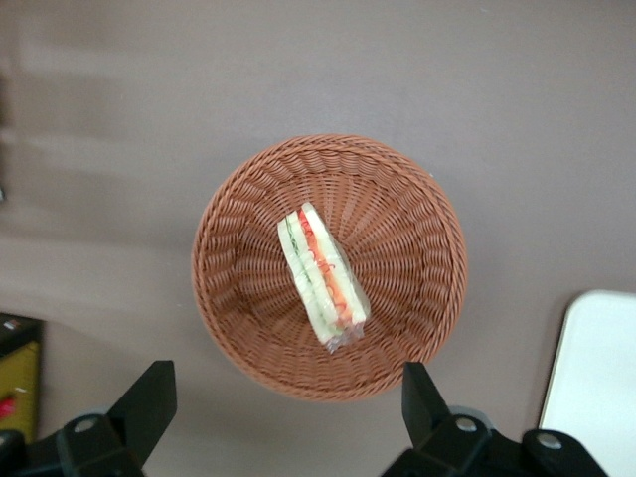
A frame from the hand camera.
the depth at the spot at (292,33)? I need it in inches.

Roughly 16.6 inches from the viewpoint.

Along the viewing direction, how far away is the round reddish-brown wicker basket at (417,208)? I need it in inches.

Depth: 16.4 inches.

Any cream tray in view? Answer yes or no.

Yes.

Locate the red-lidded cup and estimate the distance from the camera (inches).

I can't find the red-lidded cup in this picture.

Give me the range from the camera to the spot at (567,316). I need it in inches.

18.0 inches from the camera.

